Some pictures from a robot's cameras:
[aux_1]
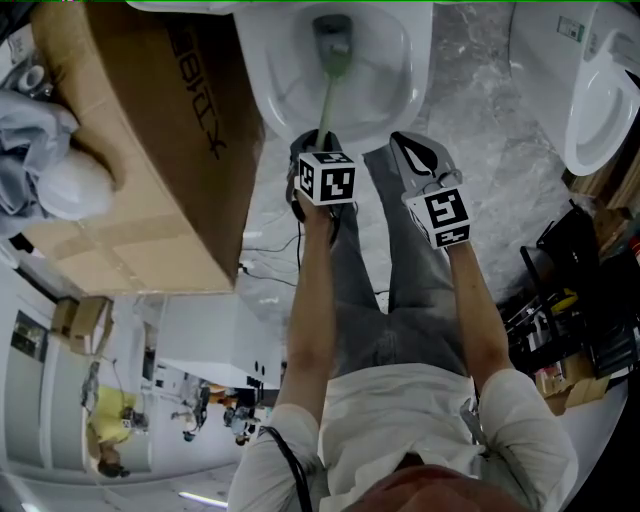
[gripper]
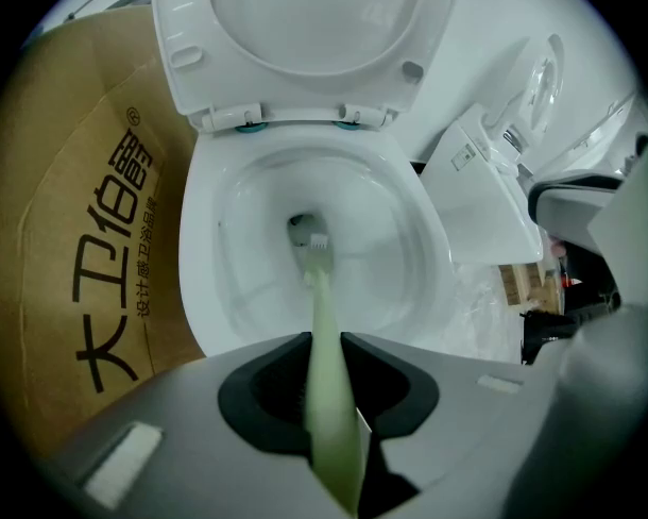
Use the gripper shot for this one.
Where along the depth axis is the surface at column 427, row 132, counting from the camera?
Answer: 514 mm
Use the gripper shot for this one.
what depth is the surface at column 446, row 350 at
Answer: 572 mm
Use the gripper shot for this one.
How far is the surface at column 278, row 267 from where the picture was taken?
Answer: 296 mm
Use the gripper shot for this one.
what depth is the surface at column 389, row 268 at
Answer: 264 mm
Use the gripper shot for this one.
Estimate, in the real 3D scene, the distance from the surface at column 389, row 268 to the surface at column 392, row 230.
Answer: 70 mm
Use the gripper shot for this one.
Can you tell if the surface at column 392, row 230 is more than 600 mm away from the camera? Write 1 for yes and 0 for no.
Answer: 0
